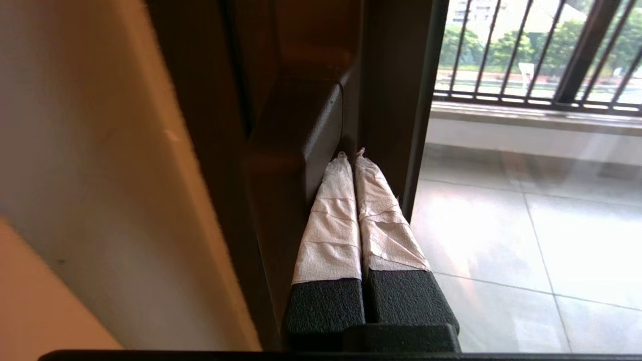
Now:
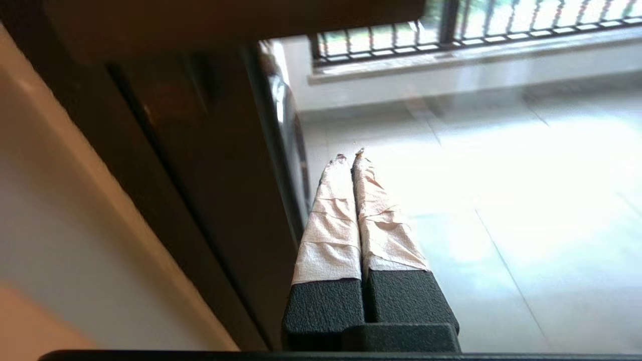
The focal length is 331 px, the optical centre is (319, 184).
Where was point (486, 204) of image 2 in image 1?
[570, 292]
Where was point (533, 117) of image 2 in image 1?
out of view
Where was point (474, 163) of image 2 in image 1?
[564, 241]
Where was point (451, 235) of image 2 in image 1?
[519, 314]
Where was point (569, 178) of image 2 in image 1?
out of view
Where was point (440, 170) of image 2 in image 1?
[522, 238]
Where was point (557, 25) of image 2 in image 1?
out of view
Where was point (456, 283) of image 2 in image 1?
out of view
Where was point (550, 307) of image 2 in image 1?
out of view
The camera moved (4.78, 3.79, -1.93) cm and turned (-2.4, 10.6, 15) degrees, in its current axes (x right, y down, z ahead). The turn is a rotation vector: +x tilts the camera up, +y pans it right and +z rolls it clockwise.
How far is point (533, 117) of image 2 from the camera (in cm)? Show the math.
In image 1: out of view, so can't triangulate
Depth by eye ≈ 185.1 cm
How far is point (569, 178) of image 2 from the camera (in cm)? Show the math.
In image 1: out of view, so can't triangulate
Depth by eye ≈ 150.4 cm
